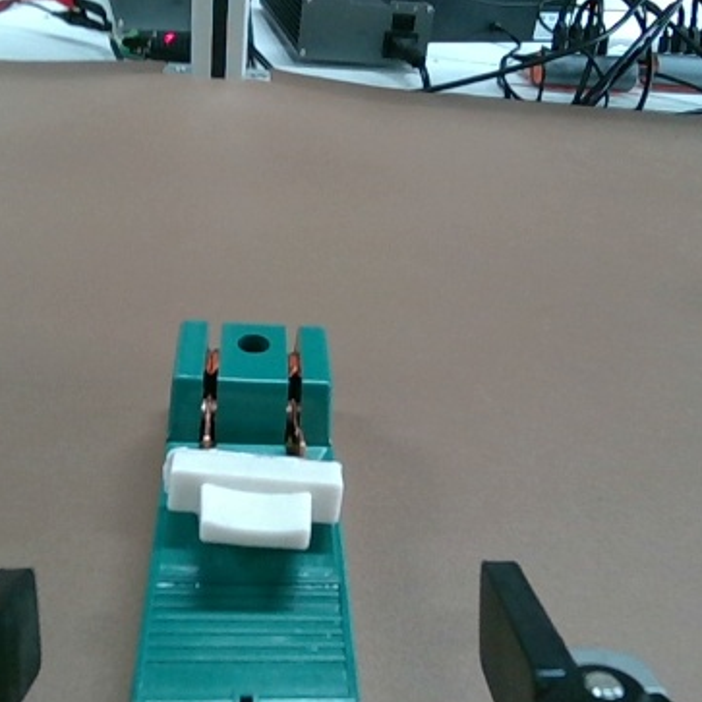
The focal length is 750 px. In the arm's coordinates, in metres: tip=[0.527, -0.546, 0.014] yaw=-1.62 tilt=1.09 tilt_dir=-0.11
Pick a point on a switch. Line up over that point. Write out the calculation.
Switch: pixel (248, 619)
Spot straight below the gripper: (262, 581)
Offset right in the picture ≈ -0.002 m
Offset up in the picture ≈ -0.014 m
Picture right, in the arm's axes = (cos(yaw), sin(yaw)) = (cos(-1.62), sin(-1.62)) = (-0.049, -0.999)
Picture up, in the arm's axes = (-sin(yaw), cos(yaw)) = (0.999, -0.049)
Move = offset right × picture right + offset up × picture up = -0.002 × (-0.049, -0.999) + (-0.014) × (0.999, -0.049) = (-0.014, 0.003) m
Goal = tip + move = (0.527, -0.546) + (-0.014, 0.003) = (0.513, -0.543) m
Length of the move = √((-0.014)² + 0.003²) = 0.014 m
Lined up to begin with (within 0.02 m)? 0.014 < 0.02, so yes
